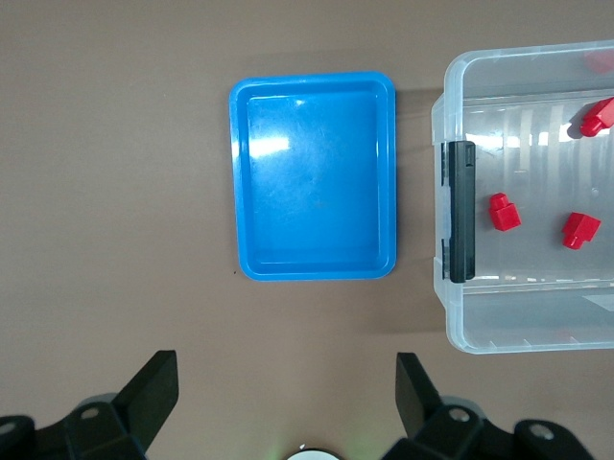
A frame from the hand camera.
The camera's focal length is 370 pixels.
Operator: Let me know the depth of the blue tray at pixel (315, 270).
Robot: about 0.64 meters
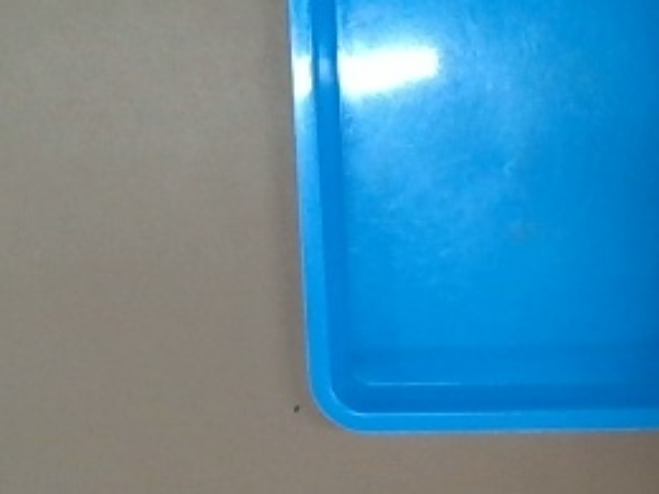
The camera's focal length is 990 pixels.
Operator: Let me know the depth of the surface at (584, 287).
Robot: about 0.63 meters
